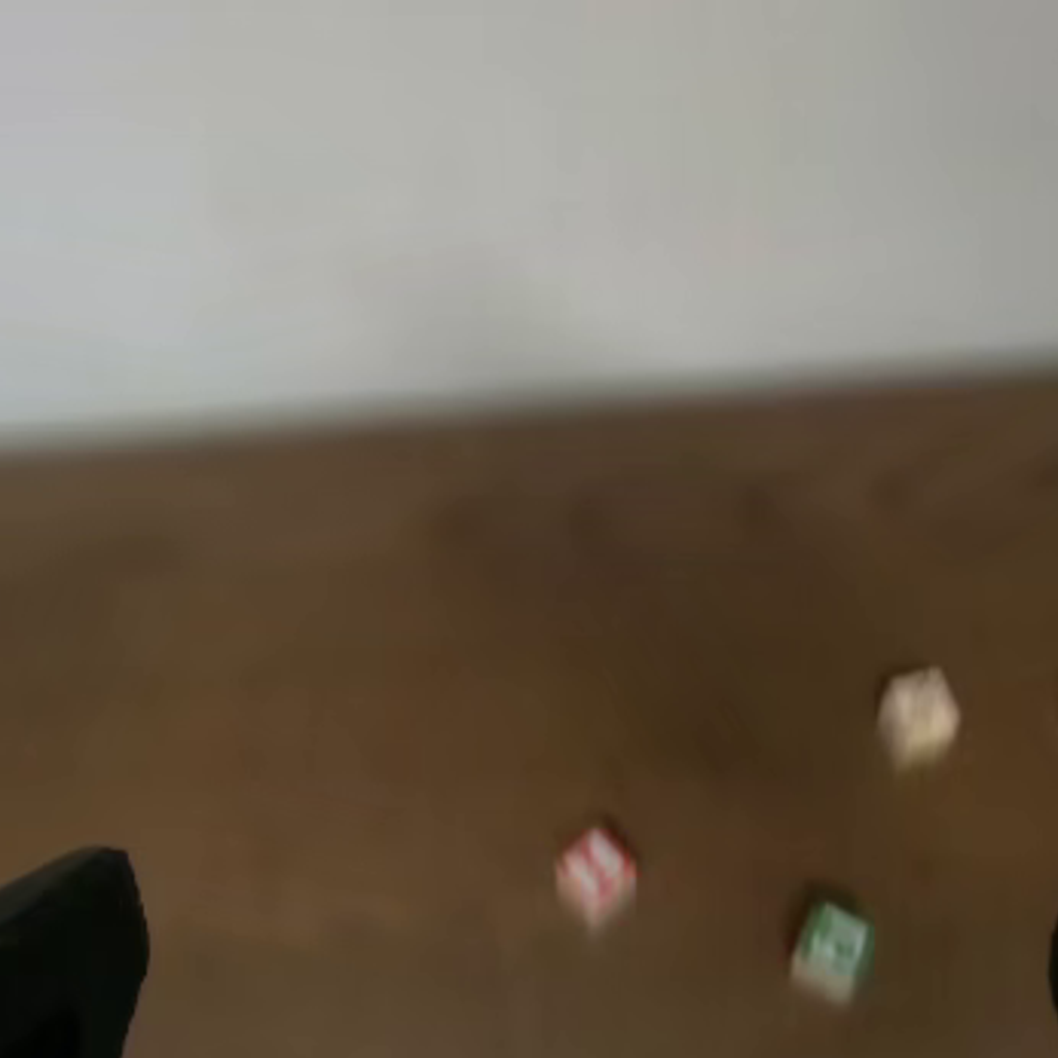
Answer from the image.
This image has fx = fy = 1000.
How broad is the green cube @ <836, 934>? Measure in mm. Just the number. 35
